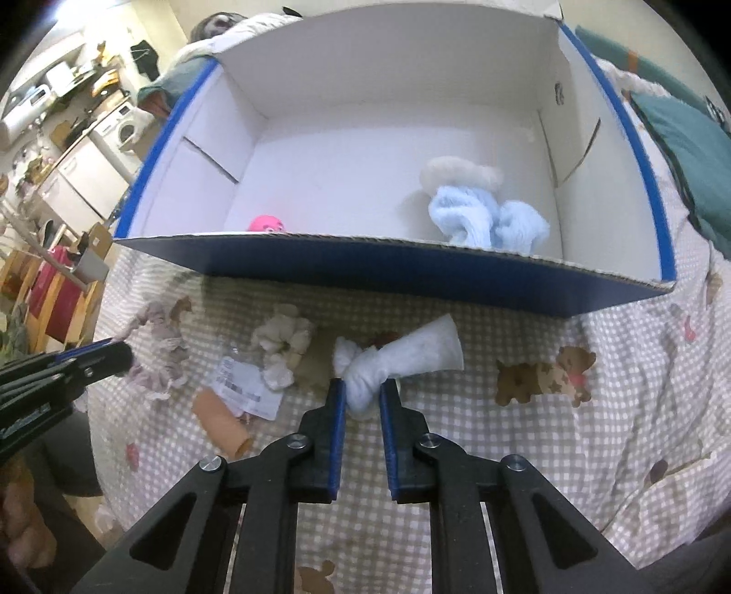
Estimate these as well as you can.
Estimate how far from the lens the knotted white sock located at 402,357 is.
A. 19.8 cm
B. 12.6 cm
B
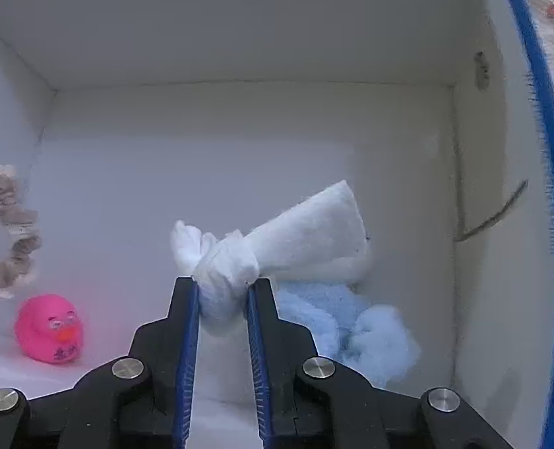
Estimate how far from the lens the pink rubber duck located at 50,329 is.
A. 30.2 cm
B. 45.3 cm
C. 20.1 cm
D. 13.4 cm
C
